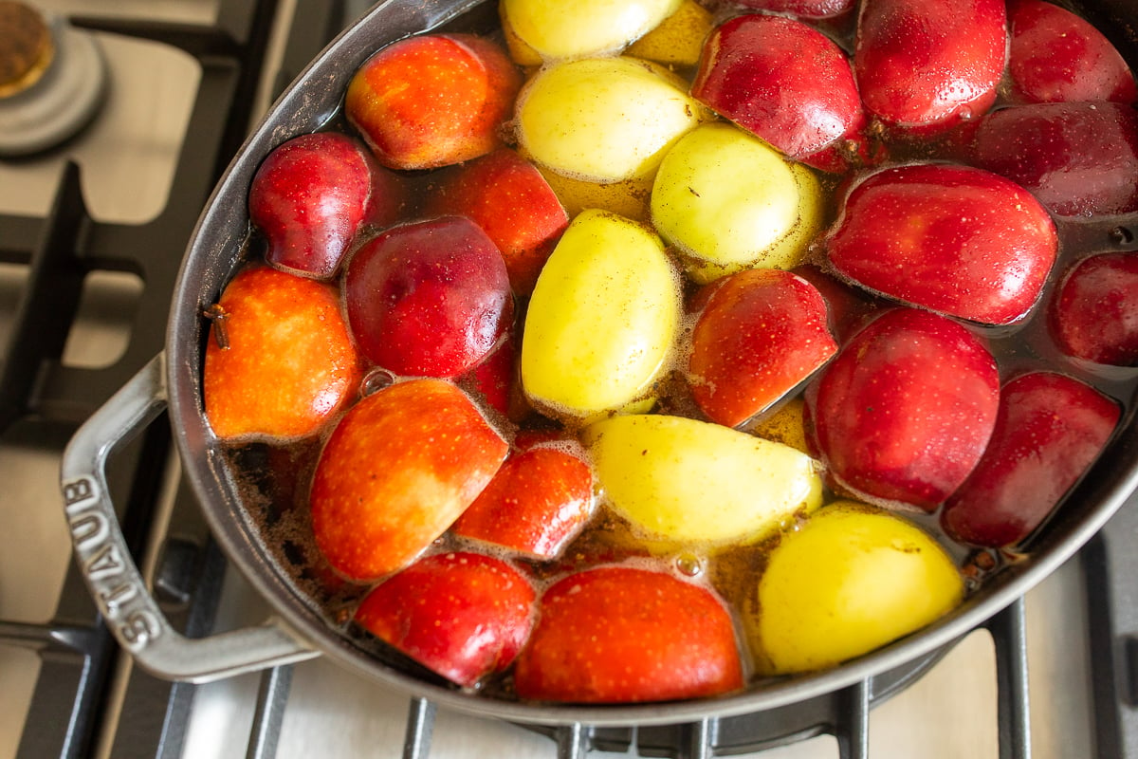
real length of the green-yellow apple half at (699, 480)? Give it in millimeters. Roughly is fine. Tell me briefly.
That's around 74mm.
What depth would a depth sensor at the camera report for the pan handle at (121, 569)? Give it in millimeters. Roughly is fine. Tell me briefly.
380mm.
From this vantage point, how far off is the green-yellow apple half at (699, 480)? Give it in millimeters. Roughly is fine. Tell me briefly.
Maybe 412mm.
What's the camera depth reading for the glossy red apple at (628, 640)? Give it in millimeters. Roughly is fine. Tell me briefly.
Looks like 389mm.
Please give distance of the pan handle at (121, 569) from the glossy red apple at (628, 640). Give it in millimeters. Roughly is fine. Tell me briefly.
I'd say 152mm.
